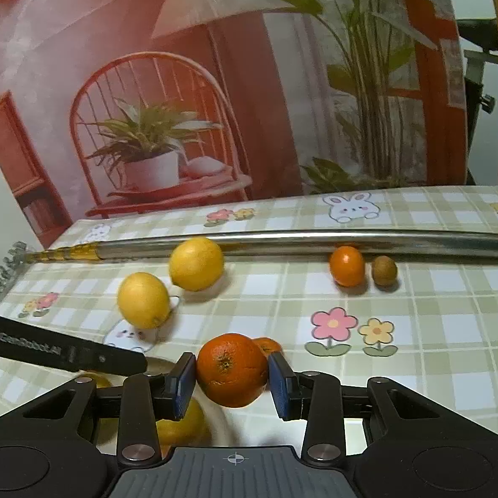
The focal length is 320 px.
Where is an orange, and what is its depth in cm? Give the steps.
Pixel: (231, 363)
Edge pixels: (231, 333), (231, 407)
Apparent size = 407 - 333 = 74 px
Actual size ≈ 3.3 cm
Distance = focal length * actual size / apparent size = 320 * 3.3 / 74 = 14.3 cm
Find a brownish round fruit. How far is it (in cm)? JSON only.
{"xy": [384, 269], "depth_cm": 27.2}
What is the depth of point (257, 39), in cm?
46.7
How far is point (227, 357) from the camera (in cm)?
13.2
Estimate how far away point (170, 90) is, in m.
0.56
